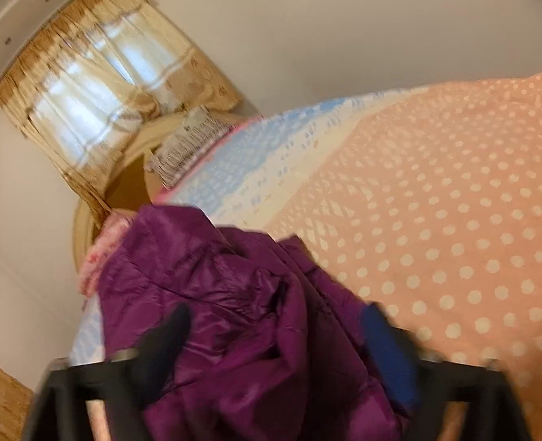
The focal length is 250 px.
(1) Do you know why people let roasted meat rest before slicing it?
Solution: Resting lets the juices settle back through the meat, so less runs out when it is cut.
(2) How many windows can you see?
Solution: Just one window.
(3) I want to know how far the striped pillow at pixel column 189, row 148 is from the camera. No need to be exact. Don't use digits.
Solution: One hundred forty-eight centimetres.
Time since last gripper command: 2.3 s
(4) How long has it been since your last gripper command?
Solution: It has been 2.3 seconds since my last gripper command.
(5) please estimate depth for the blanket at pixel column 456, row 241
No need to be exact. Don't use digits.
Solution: Fourteen centimetres.
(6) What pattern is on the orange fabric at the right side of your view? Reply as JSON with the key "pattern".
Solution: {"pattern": "polka dots"}
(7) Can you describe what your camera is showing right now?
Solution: A crumpled purple piece of fabric or clothing lies on a bed with a patterned sheet, with pillows and a curtained window behind it.
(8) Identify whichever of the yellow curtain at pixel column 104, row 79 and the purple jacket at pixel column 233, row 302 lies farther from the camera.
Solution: The yellow curtain.
